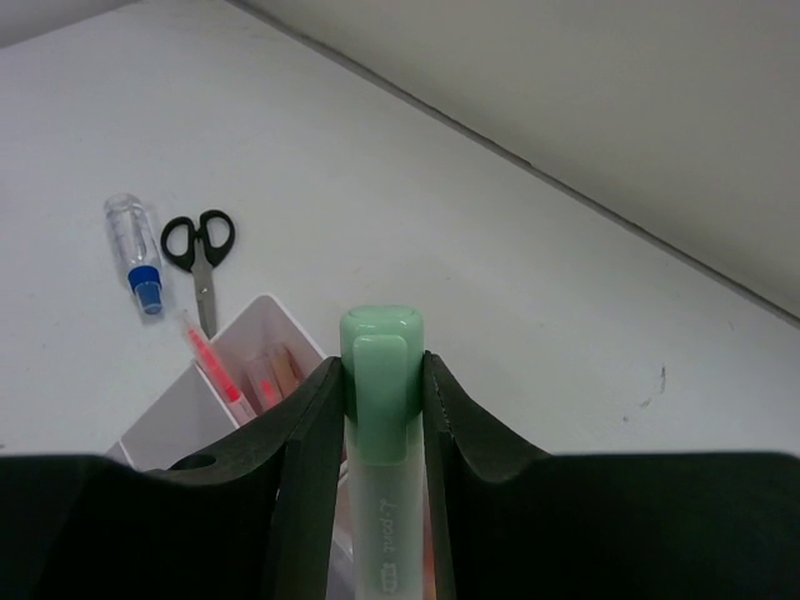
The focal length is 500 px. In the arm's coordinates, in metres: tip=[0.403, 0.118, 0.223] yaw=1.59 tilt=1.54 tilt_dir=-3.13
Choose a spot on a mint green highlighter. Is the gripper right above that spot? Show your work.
Mint green highlighter: at (381, 336)
Spot straight below the gripper: (385, 367)
Gap right in the picture ≈ -0.001 m
Gap up in the picture ≈ -0.002 m
Picture right, in the arm's axes = (cos(yaw), sin(yaw)) = (cos(1.59), sin(1.59)) = (-0.019, 1.000)
Picture up, in the arm's axes = (-sin(yaw), cos(yaw)) = (-1.000, -0.019)
Move = gap right · picture right + gap up · picture up = -0.001 · (-0.019, 1.000) + (-0.002) · (-1.000, -0.019) = (0.002, -0.001) m
Target = tip + move = (0.403, 0.118) + (0.002, -0.001) = (0.405, 0.117) m
Distance to move = √(0.002² + (-0.001)²) = 0.002 m
Lined up (within 0.02 m)? 0.002 < 0.02, so yes
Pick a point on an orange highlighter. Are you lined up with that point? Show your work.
Orange highlighter: at (231, 400)
Spot straight below the gripper: (385, 367)
Gap right in the picture ≈ -0.077 m
Gap up in the picture ≈ 0.038 m, after correcting for the viewing angle (in raw pixels, the point is below the landing spot)
Picture right, in the arm's axes = (cos(yaw), sin(yaw)) = (cos(1.59), sin(1.59)) = (-0.019, 1.000)
Picture up, in the arm's axes = (-sin(yaw), cos(yaw)) = (-1.000, -0.019)
Move = gap right · picture right + gap up · picture up = -0.077 · (-0.019, 1.000) + 0.038 · (-1.000, -0.019) = (-0.037, -0.078) m
Target = tip + move = (0.403, 0.118) + (-0.037, -0.078) = (0.366, 0.040) m
Distance to move = √((-0.037)² + (-0.078)²) = 0.086 m
Lined up (within 0.02 m)? 0.086 ≥ 0.02, so no
